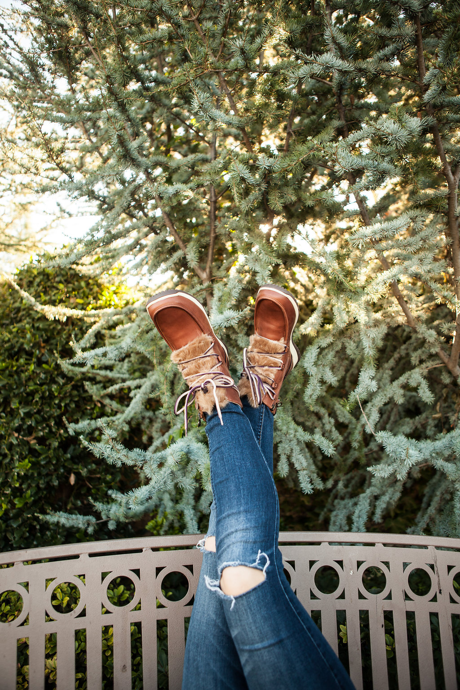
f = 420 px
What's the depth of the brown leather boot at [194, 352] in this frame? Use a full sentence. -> Measured from the camera, the brown leather boot at [194, 352] is 64.3 centimetres away.
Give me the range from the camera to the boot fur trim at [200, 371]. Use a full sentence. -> The z-distance from the camera to the boot fur trim at [200, 371] is 62.9 centimetres.
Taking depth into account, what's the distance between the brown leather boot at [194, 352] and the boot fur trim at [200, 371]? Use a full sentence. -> distance from the brown leather boot at [194, 352] to the boot fur trim at [200, 371] is roughly 3.3 centimetres
